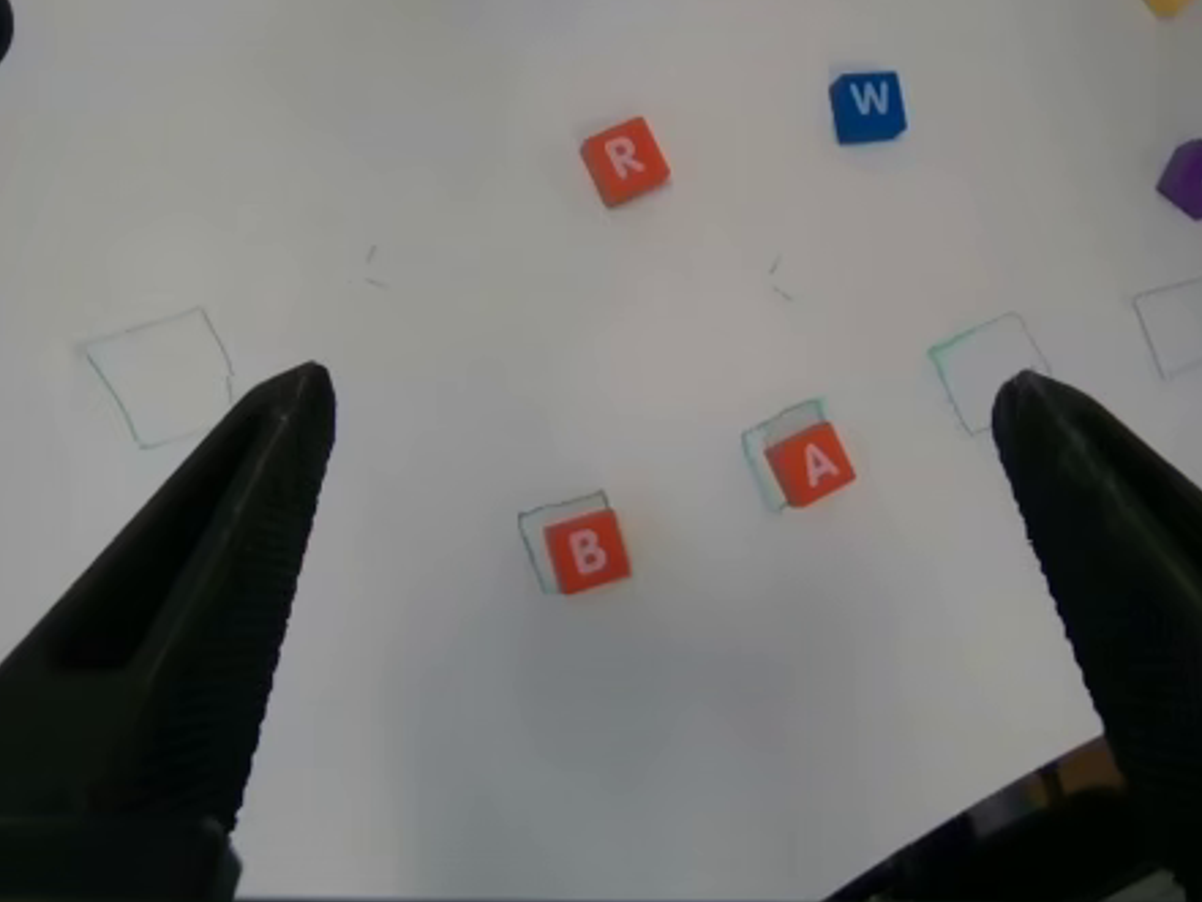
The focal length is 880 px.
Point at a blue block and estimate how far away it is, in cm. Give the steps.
Pixel: (862, 91)
Edges: (835, 111), (903, 103)
Apparent span = sqrt((903 - 835)**2 + (111 - 103)**2) = 68 px
Physical span ~ 3.3 cm
Depth = focal length * physical span / apparent span = 880 * 3.3 / 68 = 42.7 cm
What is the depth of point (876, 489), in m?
0.417
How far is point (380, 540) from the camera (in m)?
0.369
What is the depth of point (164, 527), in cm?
9.1
